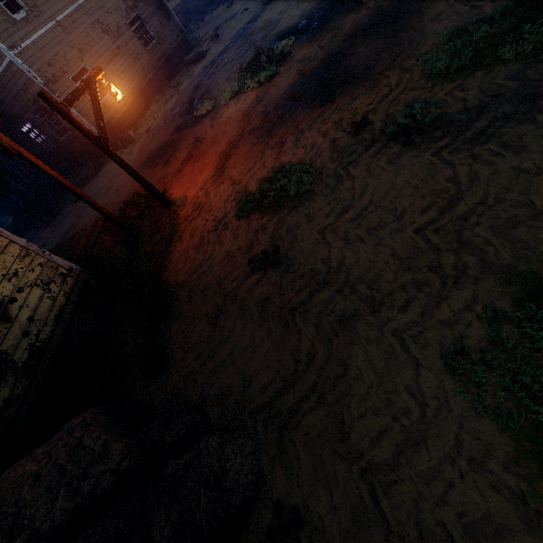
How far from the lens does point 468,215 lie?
330 centimetres

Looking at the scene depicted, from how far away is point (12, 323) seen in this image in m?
4.53

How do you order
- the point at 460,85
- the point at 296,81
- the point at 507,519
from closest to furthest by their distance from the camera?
the point at 507,519 → the point at 460,85 → the point at 296,81

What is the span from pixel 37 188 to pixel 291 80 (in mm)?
15547

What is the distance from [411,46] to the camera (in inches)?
226

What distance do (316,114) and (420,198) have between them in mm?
3772

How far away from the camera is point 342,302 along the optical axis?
353 centimetres

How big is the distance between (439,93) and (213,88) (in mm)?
10209

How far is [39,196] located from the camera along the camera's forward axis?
15.3m

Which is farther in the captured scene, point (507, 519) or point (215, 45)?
point (215, 45)

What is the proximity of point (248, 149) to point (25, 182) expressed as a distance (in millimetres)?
15053

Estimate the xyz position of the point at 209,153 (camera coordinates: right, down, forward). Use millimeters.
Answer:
(-1889, -3634, 8336)

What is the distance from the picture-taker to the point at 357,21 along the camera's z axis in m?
7.62

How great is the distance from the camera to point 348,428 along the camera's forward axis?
110 inches

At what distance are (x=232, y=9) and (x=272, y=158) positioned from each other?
71.9ft

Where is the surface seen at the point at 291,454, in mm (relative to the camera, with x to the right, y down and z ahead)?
(216, 1980, 2939)

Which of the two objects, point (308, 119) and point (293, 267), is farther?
point (308, 119)

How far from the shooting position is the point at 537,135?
3.37 metres

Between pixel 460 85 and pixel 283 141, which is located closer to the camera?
pixel 460 85

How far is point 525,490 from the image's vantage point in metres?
2.00

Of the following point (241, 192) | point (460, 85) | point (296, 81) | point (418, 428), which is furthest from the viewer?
point (296, 81)

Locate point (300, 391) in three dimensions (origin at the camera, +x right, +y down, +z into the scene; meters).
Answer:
(0.35, 1.42, 3.21)

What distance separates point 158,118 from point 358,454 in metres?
16.6
